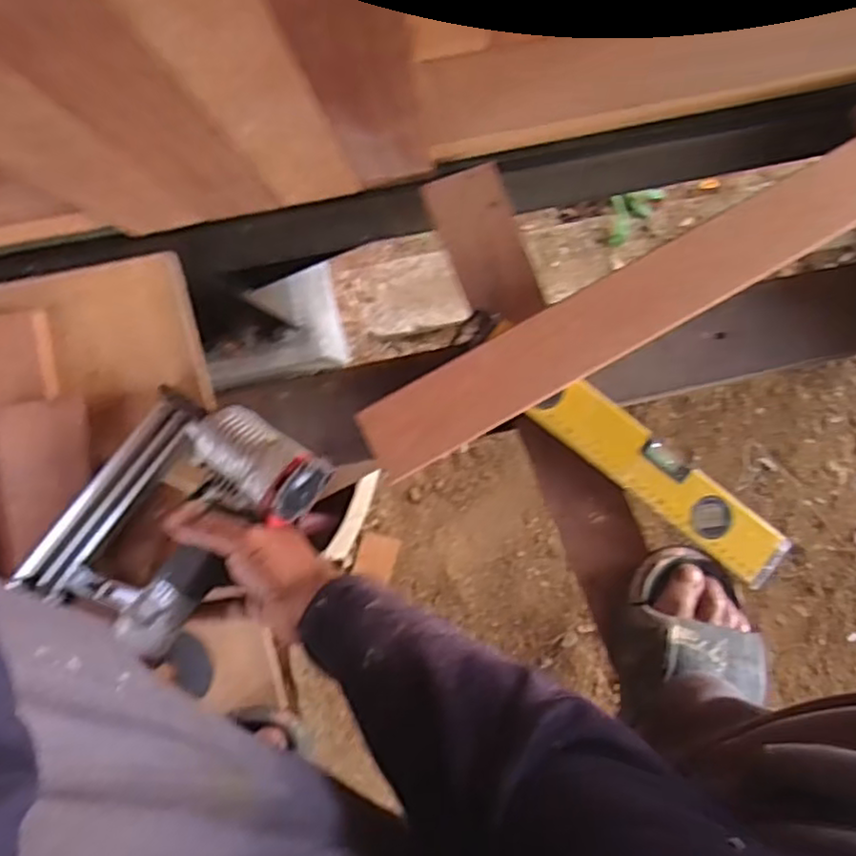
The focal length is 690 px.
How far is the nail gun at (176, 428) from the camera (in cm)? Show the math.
Edges: (292, 439), (126, 646)
True span ≈ 20.8 cm
Span in the image = √((292 - 126)² + (646 - 439)²) = 265 px
Distance from the camera = focal length × true span / span in the image = 690 × 20.8 / 265 = 54.2 cm
